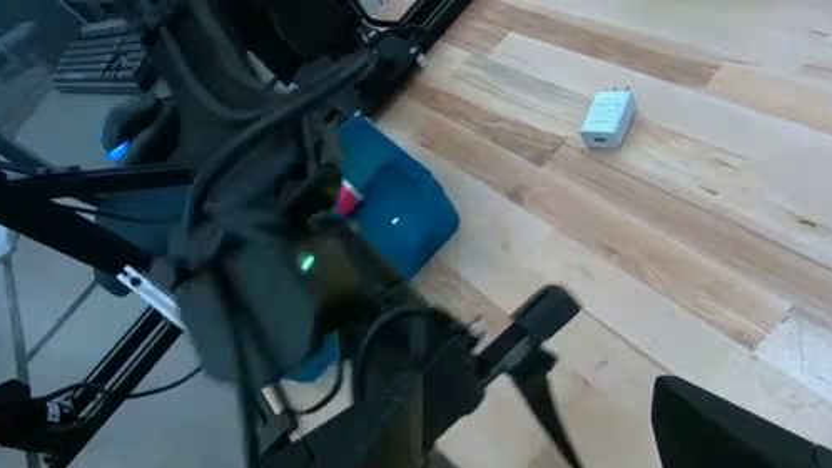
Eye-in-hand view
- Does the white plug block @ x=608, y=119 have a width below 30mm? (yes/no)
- no
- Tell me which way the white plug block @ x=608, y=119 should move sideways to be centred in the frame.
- left
